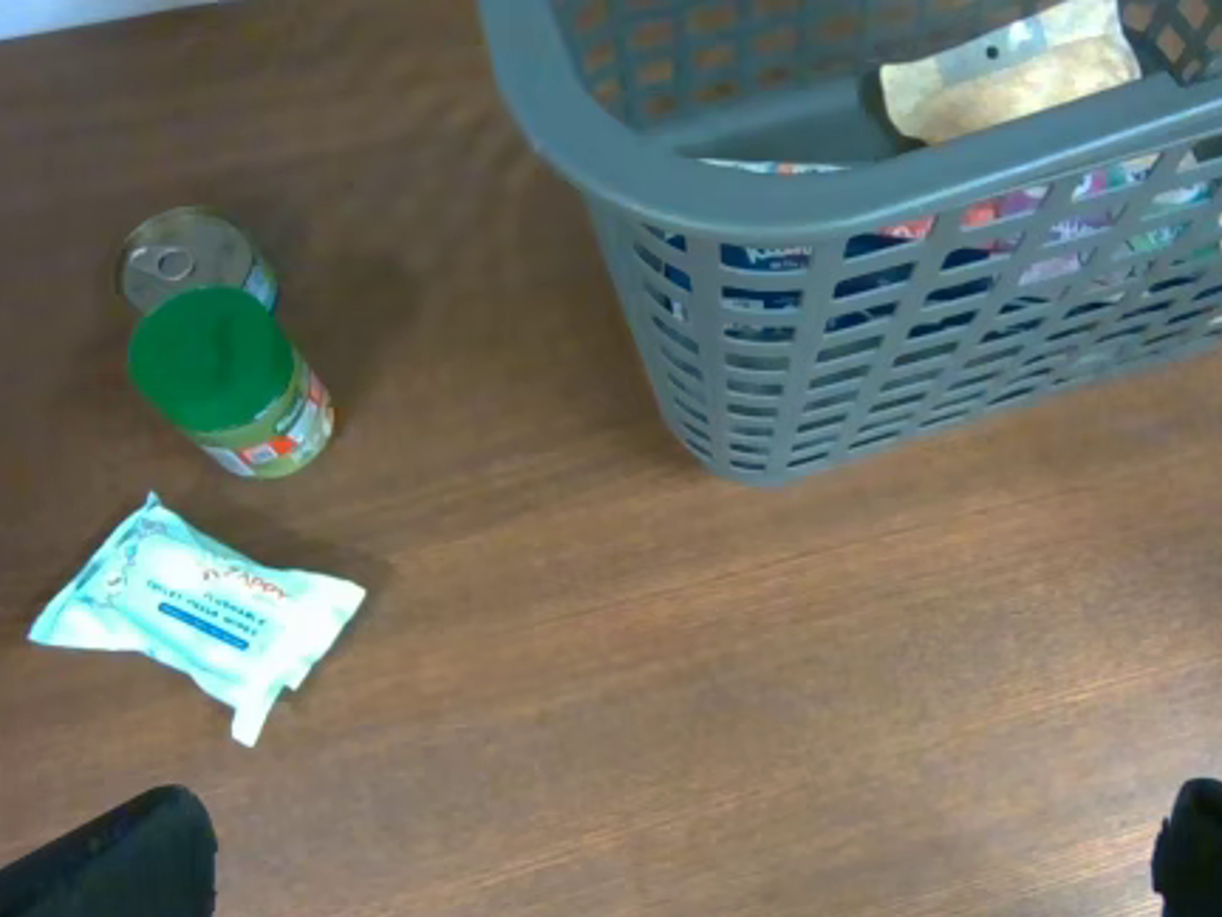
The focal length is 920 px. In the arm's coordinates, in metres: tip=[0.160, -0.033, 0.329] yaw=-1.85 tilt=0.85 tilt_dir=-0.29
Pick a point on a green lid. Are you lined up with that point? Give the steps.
Green lid: pixel (210, 343)
Where the gripper would land if lowered vertically: (702, 882)
Error right in the picture ~ -0.229 m
Error up in the picture ~ 0.225 m
Picture right, in the arm's axes = (cos(yaw), sin(yaw)) = (cos(-1.85), sin(-1.85)) = (-0.276, -0.961)
Picture up, in the arm's axes = (-sin(yaw), cos(yaw)) = (0.961, -0.276)
Move = error right * picture right + error up * picture up = -0.229 * (-0.276, -0.961) + 0.225 * (0.961, -0.276) = (0.279, 0.158) m
Goal = tip + move = (0.160, -0.033) + (0.279, 0.158) = (0.439, 0.125) m
Distance to move = sqrt(0.279**2 + 0.158**2) = 0.321 m
Lined up (within 0.02 m)? 0.321 >= 0.02, so no
